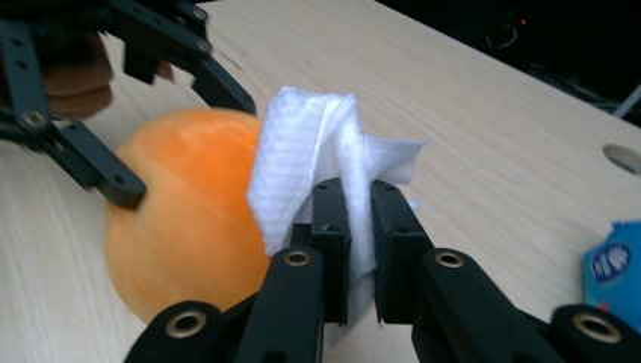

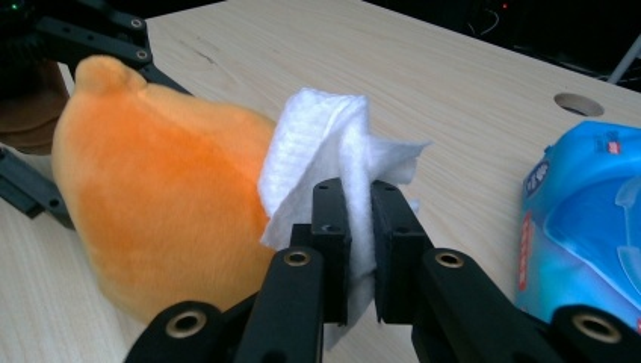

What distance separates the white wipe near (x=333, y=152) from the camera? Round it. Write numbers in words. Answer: eleven centimetres
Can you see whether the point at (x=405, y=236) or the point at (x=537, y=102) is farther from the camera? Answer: the point at (x=537, y=102)
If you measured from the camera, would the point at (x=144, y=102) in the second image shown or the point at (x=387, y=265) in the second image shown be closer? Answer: the point at (x=387, y=265) in the second image shown
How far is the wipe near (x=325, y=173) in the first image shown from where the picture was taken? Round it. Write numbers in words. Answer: eleven centimetres
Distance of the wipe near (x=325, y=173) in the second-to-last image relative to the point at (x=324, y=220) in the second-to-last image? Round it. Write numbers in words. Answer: three centimetres
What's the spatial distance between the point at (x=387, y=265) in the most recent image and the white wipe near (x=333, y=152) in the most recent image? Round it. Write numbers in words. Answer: five centimetres
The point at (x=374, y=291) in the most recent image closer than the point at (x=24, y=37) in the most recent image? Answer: yes
